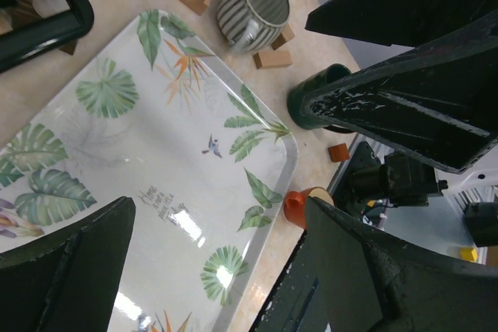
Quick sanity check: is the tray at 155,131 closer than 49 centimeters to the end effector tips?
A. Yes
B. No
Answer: A
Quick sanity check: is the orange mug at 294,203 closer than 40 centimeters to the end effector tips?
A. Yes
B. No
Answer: A
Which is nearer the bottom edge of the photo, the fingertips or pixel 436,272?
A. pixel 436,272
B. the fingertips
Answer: A
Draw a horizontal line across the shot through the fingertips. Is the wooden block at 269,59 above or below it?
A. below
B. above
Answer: B
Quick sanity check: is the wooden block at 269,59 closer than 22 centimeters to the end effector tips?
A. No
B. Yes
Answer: A
